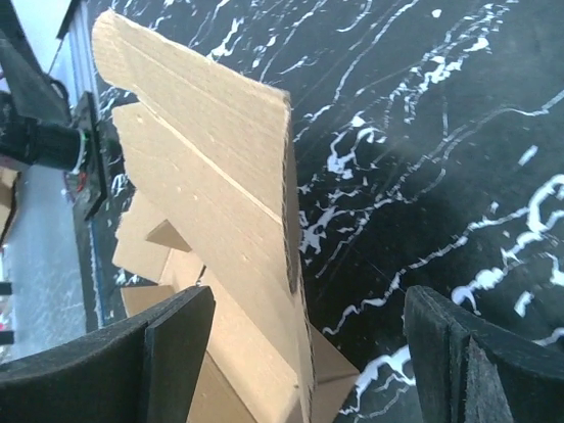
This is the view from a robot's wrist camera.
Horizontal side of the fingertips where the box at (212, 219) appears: left
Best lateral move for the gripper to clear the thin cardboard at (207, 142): right.
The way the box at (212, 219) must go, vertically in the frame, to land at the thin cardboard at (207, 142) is up.
